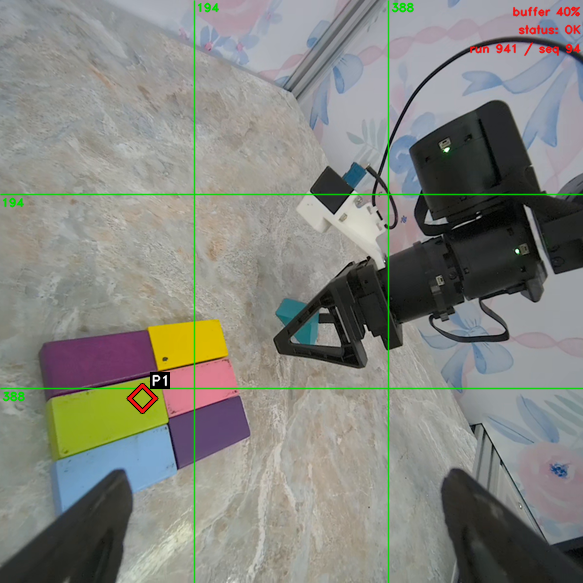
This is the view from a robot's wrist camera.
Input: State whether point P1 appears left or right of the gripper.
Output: left
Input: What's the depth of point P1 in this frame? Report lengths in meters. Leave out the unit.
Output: 0.206
